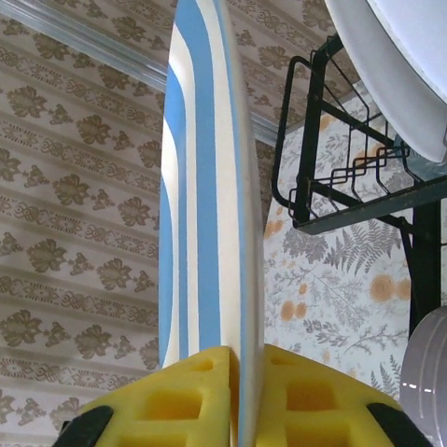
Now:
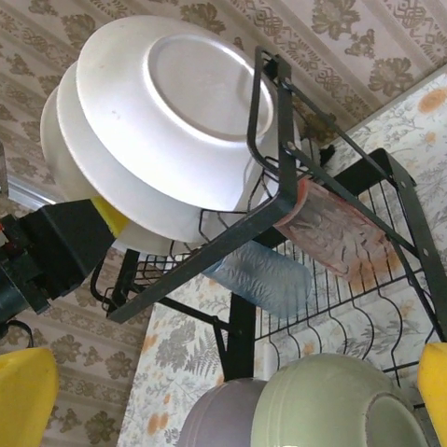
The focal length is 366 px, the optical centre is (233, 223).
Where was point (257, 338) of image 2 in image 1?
[444, 243]
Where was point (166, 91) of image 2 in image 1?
out of view
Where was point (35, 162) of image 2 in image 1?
[143, 23]
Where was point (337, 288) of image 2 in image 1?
out of view
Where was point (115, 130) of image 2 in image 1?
out of view
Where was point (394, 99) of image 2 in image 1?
out of view
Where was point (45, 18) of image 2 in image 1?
out of view
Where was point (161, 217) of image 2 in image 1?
out of view
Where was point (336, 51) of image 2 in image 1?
out of view
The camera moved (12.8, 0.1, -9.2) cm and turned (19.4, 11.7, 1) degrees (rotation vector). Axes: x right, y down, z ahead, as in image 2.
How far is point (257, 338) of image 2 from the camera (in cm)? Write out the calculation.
Same point in image 1: (444, 243)
Lens distortion: small
Corrected for the turn = (444, 243) rotated by (-19.4, -11.7, -1) degrees = (366, 364)
Shift in x = 366 − 257 = 109 px
Pixels from centre = 366 − 233 = 133 px
Depth = (focal length × move right − pixels from centre × move ahead) ÷ shift = (366 × 12.8 − 133 × (-9.2)) ÷ 109 = (4684.8 − (-1223.6)) ÷ 109 = 5908.4 ÷ 109 = 54.2 cm
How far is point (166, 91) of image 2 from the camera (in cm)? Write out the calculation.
Same point in image 1: out of view, so can't triangulate
Depth by eye ≈ 26.3 cm
